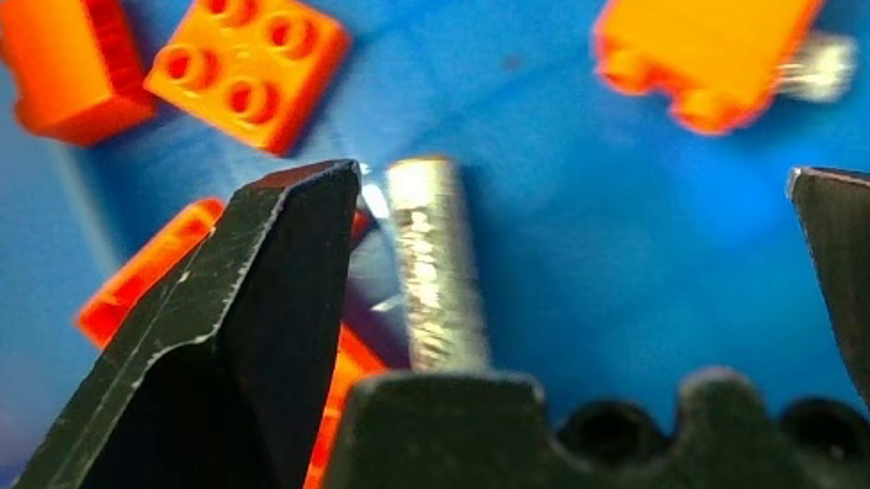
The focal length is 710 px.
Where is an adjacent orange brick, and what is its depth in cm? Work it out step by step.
Position in the image: (248, 63)
Edge pixels: (181, 23), (318, 96)
Apparent span = √((318 - 181)² + (96 - 23)²) = 155 px
Physical span ≈ 3.1 cm
Depth = focal length × physical span / apparent span = 710 × 3.1 / 155 = 14.2 cm
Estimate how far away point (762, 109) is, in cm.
14.1
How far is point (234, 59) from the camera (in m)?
0.14
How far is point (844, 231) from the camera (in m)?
0.09
